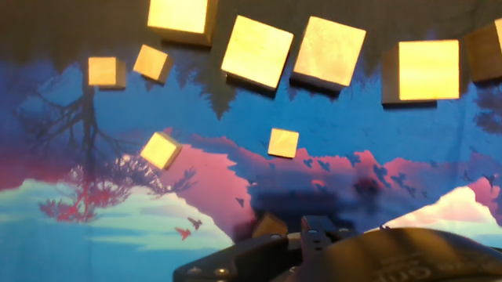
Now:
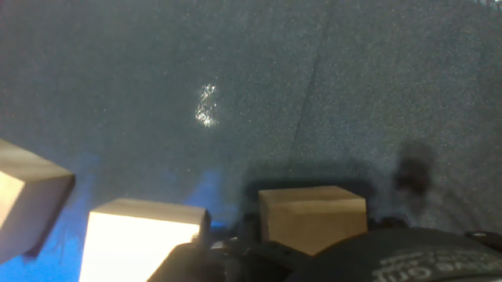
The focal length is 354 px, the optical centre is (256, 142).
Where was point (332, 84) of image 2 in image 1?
out of view
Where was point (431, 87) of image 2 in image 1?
out of view
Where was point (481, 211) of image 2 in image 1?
out of view
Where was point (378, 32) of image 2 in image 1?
out of view
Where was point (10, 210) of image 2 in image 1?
[359, 47]
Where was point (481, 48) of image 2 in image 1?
out of view
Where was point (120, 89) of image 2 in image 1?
out of view
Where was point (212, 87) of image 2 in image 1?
out of view
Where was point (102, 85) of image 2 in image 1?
out of view
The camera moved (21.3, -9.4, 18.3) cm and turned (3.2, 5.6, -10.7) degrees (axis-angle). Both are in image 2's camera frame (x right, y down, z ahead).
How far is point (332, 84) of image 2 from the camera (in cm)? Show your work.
Same point in image 1: out of view, so can't triangulate
Estimated depth ≈ 26.5 cm
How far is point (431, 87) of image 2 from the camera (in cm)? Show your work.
Same point in image 1: out of view, so can't triangulate
Estimated depth ≈ 27.2 cm
